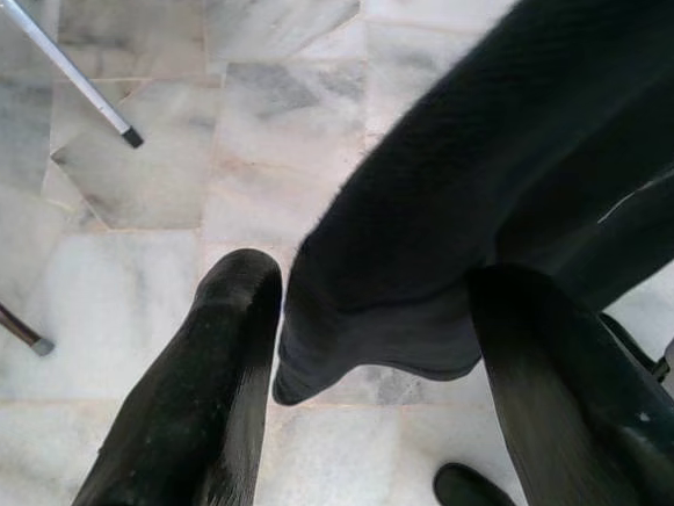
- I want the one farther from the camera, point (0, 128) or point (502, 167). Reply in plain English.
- Point (0, 128) is the farther one.
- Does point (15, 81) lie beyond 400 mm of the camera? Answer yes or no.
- yes
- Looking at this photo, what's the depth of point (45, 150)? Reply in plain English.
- 892 mm.
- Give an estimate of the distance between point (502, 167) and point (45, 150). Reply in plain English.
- Close to 1018 mm.
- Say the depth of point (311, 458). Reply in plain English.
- 683 mm or so.
